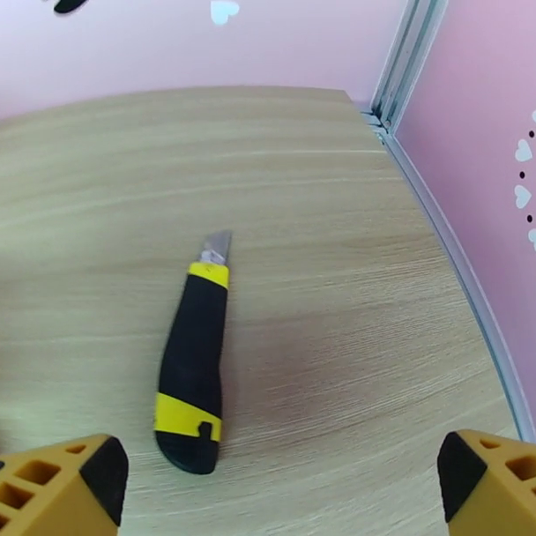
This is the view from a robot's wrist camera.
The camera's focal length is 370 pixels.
Would the gripper have to move left or right to meet the knife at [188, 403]? Answer in JSON.
Answer: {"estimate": "left"}
How far does the hand need to go straight ahead to be even with the knife? Report lengths in cm. Answer in JSON.
Answer: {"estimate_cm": 9}
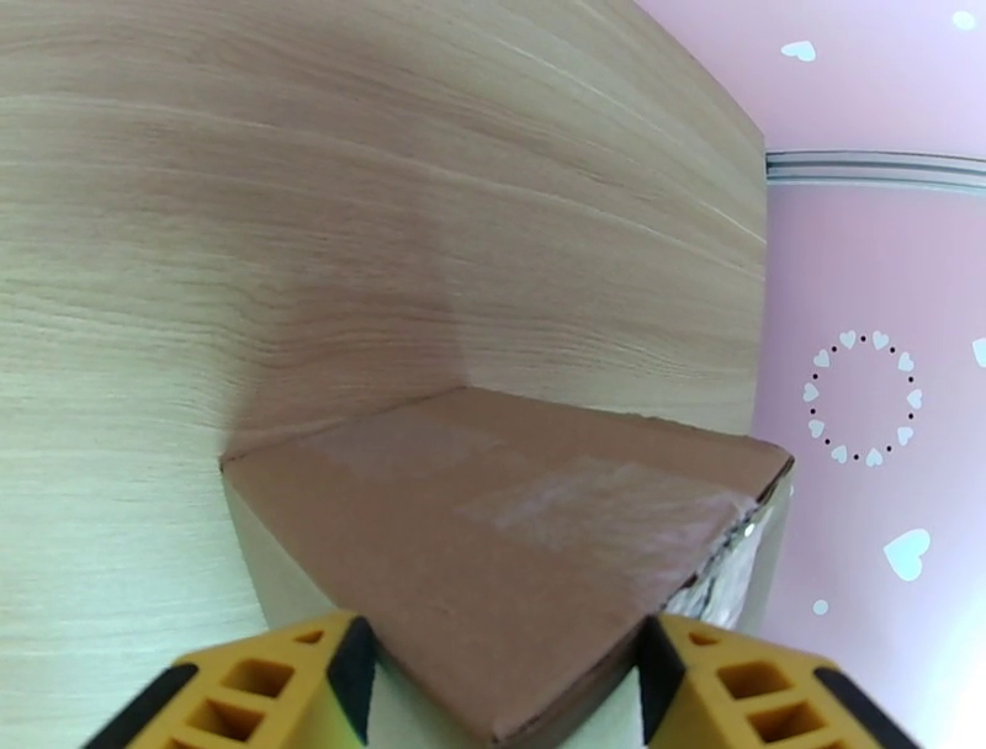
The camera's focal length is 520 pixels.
How far does the hand need to go straight ahead to be even with the box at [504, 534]? Report lengths in cm. Answer in JSON.
Answer: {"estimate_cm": 3}
